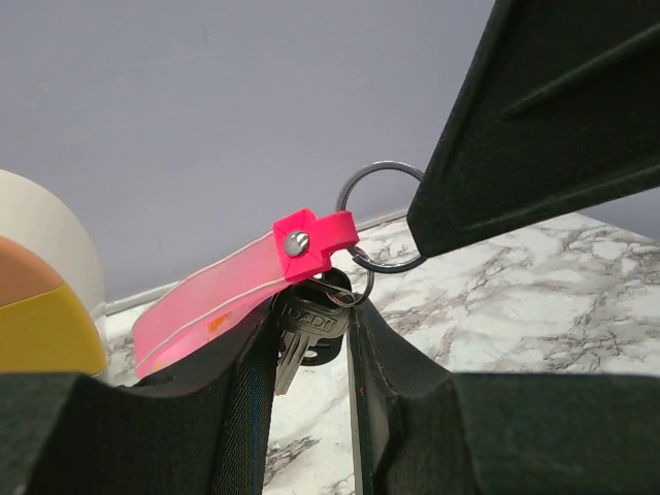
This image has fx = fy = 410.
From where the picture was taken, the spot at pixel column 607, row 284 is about 19.6in away.
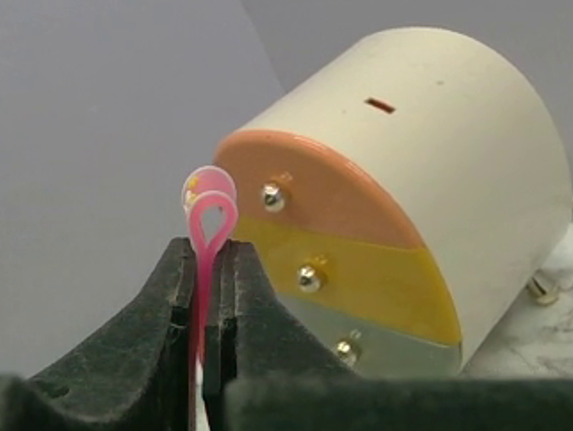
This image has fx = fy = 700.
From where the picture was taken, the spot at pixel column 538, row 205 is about 20.5in away.
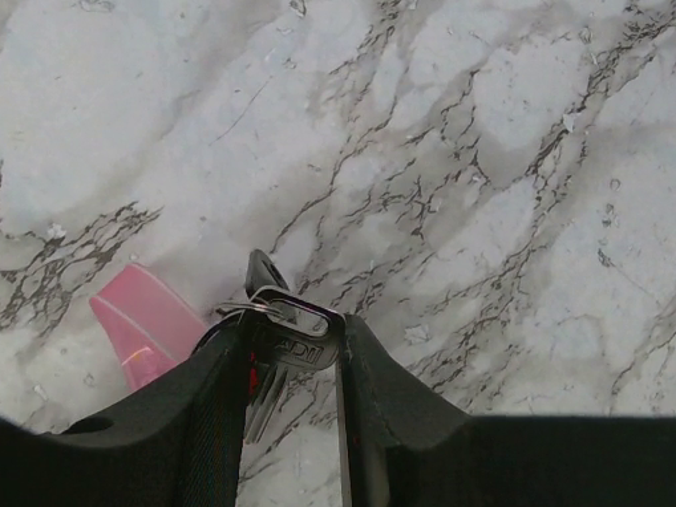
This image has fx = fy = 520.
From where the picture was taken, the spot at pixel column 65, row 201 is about 7.5in away.
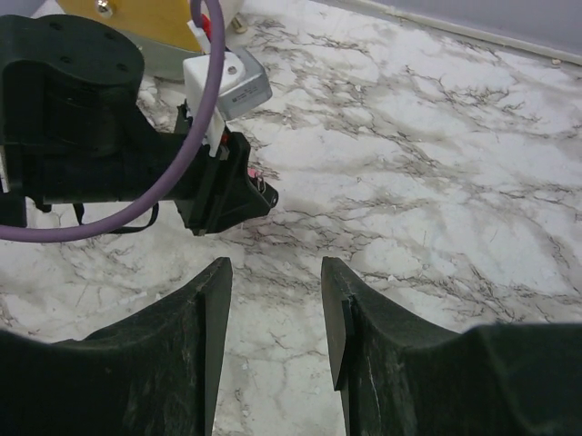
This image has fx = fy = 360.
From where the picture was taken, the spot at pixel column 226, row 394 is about 15.1in away.
